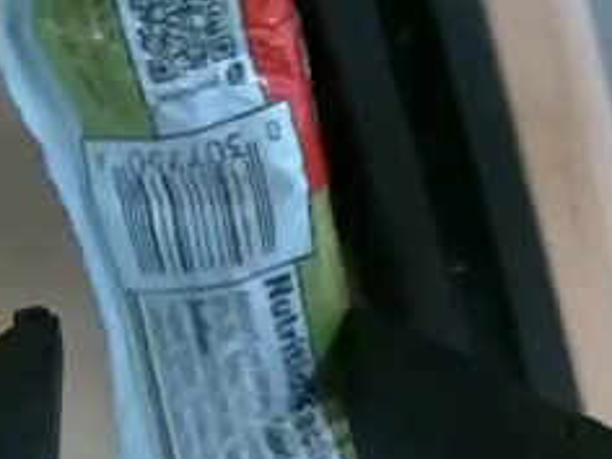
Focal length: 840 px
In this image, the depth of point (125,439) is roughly 10.3 centimeters.
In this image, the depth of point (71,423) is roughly 12.7 centimeters.
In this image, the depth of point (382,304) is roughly 11.5 centimeters.
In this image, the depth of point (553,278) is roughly 12.5 centimeters.
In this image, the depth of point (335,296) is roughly 10.2 centimeters.
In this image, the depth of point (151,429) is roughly 10.3 centimeters.
